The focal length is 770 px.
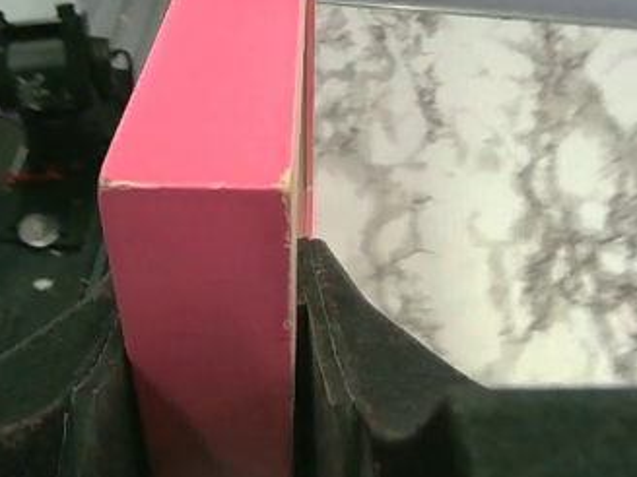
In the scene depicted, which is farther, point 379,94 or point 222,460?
point 379,94

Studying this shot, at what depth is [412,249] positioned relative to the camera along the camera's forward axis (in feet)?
1.935

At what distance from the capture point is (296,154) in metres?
0.089

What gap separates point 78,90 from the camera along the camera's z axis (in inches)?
20.69

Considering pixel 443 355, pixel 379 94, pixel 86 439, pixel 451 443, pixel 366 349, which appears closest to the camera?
pixel 451 443

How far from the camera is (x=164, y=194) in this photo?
8.0cm

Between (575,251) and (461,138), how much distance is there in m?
0.136

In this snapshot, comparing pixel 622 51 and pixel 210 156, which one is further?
pixel 622 51

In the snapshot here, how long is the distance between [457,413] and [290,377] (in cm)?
6.1

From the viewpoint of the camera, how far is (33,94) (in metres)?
0.519

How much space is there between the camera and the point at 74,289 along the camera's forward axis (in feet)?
1.808

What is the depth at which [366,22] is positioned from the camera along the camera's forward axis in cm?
75.1

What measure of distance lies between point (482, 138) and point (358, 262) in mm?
175

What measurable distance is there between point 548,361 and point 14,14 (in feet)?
1.423

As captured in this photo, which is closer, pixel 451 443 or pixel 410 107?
pixel 451 443

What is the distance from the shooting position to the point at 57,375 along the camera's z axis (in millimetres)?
81

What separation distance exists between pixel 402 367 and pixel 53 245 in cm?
52.6

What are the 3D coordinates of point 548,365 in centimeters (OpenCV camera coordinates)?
(15.5, 8.5, 54.0)

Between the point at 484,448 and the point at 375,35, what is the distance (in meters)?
0.736

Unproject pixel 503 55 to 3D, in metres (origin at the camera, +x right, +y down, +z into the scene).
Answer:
(0.179, -0.177, 0.733)

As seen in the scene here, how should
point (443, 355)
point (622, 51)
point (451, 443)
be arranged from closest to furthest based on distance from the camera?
1. point (451, 443)
2. point (443, 355)
3. point (622, 51)

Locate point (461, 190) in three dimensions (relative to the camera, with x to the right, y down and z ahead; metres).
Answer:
(0.115, -0.040, 0.628)

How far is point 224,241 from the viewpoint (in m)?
0.083
